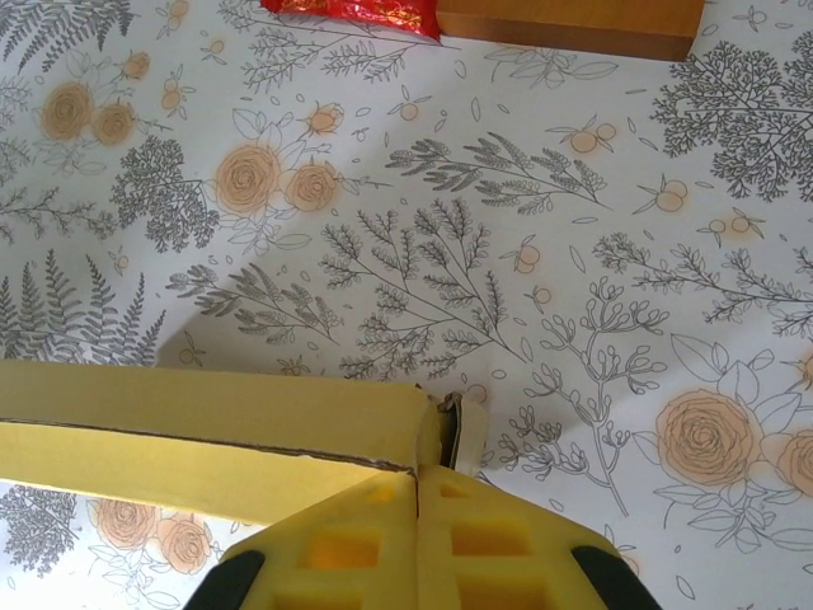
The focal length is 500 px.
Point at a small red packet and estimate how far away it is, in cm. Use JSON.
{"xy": [419, 22], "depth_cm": 25.3}
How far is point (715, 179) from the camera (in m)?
0.219
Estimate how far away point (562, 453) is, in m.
0.220
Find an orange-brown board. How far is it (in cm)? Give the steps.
Location: (637, 28)
Opposite edges: (443, 30), (696, 30)
Size in the image = 696 − 443 = 253 px
Actual size ≈ 11.7 cm
Depth = focal length × actual size ÷ size in the image = 500 × 11.7 ÷ 253 = 23.1 cm
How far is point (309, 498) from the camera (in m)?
0.102
